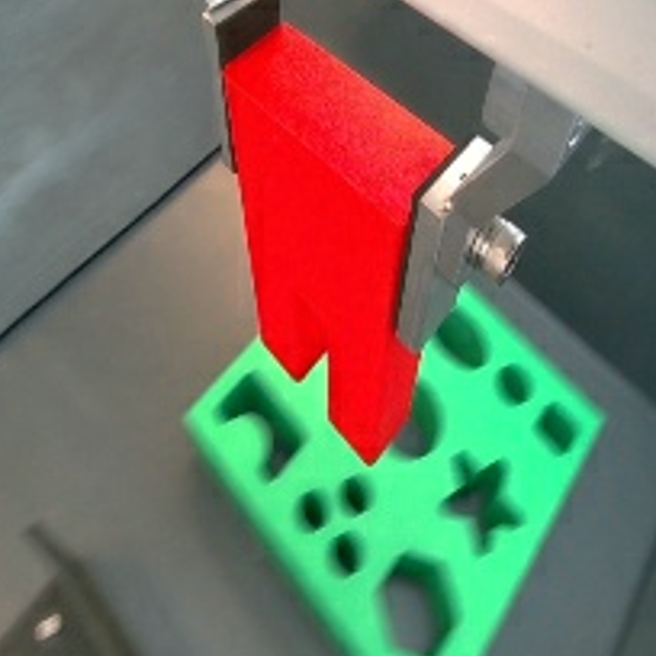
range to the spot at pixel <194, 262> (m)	0.484
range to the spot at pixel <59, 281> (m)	0.455
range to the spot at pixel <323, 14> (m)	0.529
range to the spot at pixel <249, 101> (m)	0.135
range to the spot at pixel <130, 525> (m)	0.382
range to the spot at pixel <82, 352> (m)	0.437
